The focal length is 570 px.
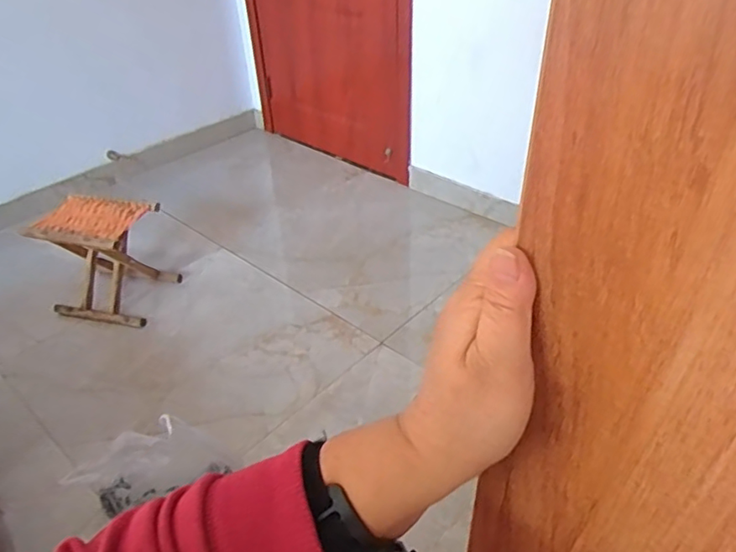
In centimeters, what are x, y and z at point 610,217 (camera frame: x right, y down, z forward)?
(8.4, -2.0, 19.5)

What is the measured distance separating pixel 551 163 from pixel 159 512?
0.240 m

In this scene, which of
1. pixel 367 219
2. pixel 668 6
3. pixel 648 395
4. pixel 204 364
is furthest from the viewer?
pixel 367 219

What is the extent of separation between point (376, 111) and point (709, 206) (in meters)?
2.042

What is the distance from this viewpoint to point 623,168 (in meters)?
0.183

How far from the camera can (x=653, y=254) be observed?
19.0 cm

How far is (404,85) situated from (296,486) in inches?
74.20

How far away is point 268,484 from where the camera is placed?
0.882 ft

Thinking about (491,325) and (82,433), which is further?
(82,433)

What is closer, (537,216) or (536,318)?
(537,216)

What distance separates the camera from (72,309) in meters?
1.644

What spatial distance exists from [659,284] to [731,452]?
0.232ft

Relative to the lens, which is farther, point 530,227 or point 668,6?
point 530,227

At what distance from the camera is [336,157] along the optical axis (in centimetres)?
236.6

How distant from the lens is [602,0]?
16.4 cm

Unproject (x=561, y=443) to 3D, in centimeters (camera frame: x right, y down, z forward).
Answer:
(9.2, 7.9, 26.7)

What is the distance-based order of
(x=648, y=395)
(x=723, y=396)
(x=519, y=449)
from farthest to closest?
(x=519, y=449) → (x=648, y=395) → (x=723, y=396)

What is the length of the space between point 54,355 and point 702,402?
5.612 feet

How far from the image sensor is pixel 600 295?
212 millimetres

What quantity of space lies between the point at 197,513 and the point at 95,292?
5.201 feet

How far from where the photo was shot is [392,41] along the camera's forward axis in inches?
75.72

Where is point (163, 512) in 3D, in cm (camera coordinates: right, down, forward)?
(-9.9, 11.5, 27.7)

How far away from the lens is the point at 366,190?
87.59 inches
